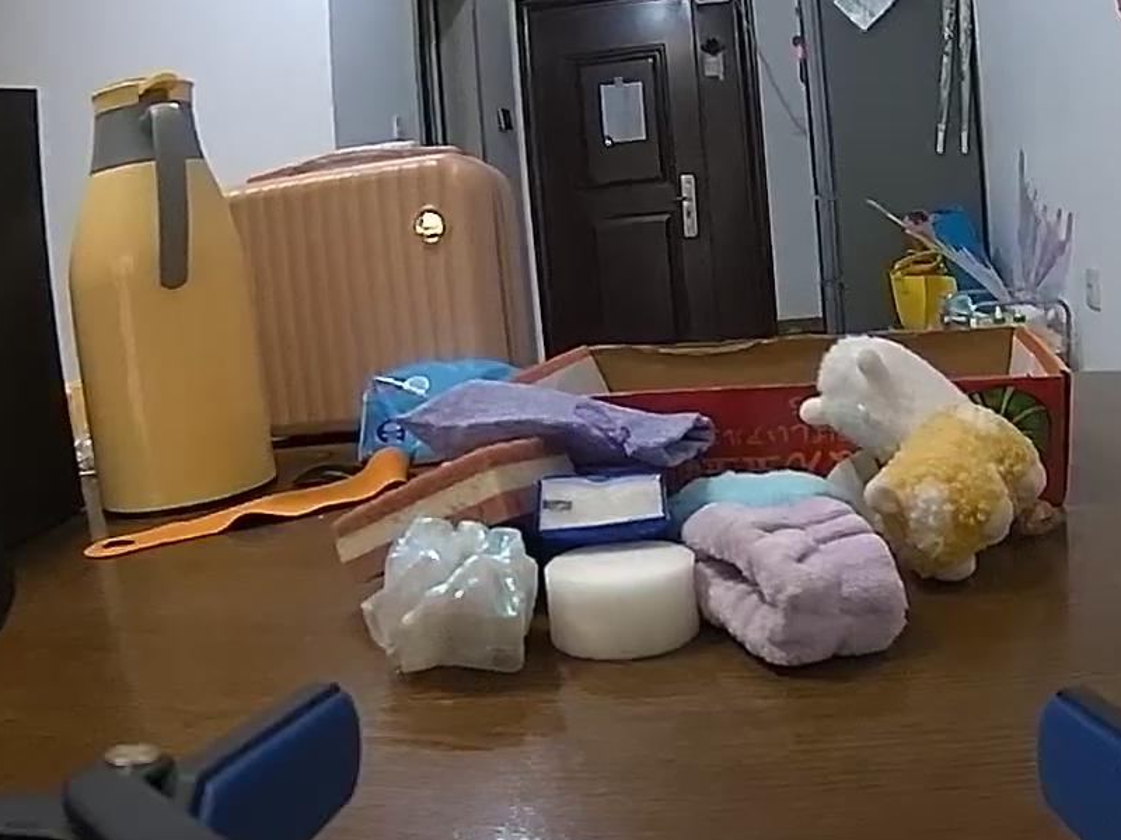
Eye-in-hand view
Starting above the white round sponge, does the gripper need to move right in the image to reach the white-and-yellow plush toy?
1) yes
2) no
1)
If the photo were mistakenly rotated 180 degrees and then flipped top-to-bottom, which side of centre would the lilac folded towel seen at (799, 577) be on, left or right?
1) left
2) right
1)
